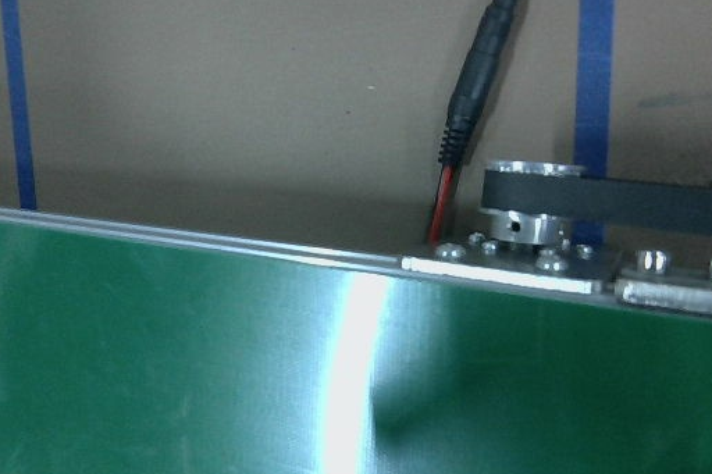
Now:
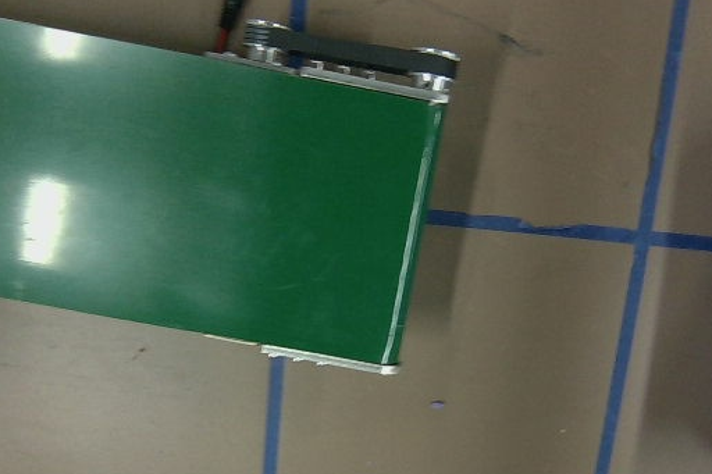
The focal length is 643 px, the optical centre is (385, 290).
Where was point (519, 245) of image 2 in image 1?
out of view
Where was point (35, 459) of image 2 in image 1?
out of view
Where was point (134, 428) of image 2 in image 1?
out of view
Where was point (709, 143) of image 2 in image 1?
out of view
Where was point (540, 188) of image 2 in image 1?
out of view
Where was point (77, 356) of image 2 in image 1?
out of view
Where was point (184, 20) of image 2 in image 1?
[382, 157]
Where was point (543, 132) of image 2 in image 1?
out of view
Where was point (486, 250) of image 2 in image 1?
out of view
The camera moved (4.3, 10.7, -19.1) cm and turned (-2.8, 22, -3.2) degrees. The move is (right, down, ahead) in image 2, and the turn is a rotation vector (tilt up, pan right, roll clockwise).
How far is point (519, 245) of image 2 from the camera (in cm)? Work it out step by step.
Same point in image 1: out of view, so can't triangulate
Depth ≈ 42.7 cm
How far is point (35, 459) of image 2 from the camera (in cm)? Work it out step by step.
Same point in image 1: out of view, so can't triangulate
Depth ≈ 45.5 cm
